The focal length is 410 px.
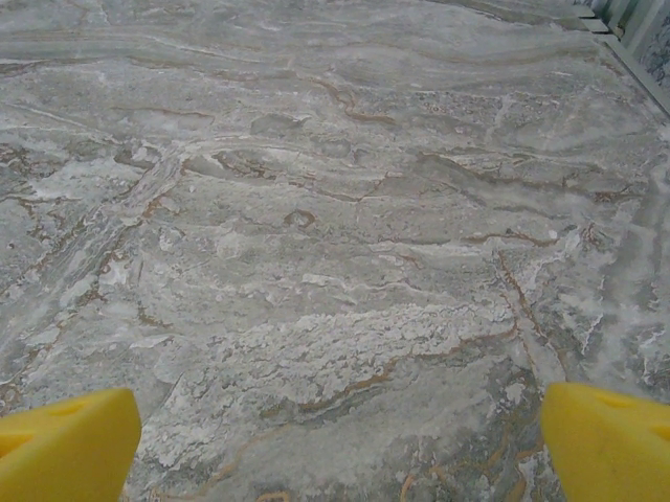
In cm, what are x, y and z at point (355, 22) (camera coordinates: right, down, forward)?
(1.5, -18.1, 32.3)

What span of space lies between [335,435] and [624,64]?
32.5 cm

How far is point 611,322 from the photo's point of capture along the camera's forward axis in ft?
0.548

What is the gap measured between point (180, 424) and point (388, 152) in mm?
166

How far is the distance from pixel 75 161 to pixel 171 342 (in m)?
0.128

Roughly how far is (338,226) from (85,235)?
118 millimetres

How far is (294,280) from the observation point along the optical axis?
6.96 inches

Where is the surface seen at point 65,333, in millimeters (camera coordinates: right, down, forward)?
(-107, 33, 160)

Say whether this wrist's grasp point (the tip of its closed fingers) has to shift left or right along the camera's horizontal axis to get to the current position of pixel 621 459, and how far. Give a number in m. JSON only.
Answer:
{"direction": "right", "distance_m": 0.048}

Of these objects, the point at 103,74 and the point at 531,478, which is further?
the point at 103,74

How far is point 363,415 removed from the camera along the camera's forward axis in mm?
144

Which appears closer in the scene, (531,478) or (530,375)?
(531,478)

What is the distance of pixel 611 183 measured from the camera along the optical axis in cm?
21.6

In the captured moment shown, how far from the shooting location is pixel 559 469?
8.9 centimetres

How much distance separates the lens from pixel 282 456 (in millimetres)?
136

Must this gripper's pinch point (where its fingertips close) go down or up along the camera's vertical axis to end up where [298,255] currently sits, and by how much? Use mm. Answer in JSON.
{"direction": "up", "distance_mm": 33}

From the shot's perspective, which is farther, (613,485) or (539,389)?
(539,389)

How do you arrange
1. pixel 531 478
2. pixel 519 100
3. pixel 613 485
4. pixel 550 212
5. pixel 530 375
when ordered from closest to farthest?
pixel 613 485 → pixel 531 478 → pixel 530 375 → pixel 550 212 → pixel 519 100

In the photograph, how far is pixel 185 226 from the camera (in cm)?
19.3

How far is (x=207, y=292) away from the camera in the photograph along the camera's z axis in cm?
17.2

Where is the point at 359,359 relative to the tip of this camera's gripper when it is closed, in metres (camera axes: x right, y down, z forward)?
(0.008, 0.006, 0.063)

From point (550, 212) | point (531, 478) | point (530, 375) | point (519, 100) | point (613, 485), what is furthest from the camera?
point (519, 100)

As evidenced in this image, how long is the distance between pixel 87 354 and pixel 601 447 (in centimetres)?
16.5

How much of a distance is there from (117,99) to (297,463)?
23.7 cm

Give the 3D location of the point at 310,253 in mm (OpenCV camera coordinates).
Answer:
(-12, 1, 186)

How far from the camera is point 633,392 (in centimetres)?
15.0

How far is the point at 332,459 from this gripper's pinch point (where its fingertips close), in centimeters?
5.4
